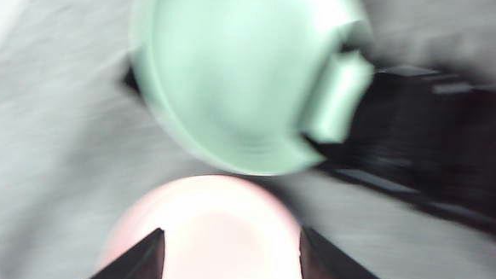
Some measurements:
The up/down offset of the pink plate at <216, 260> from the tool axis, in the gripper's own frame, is 0.16 metres down.
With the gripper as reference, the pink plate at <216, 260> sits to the left.
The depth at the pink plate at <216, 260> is 0.36 metres.
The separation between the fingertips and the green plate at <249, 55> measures 0.24 metres.
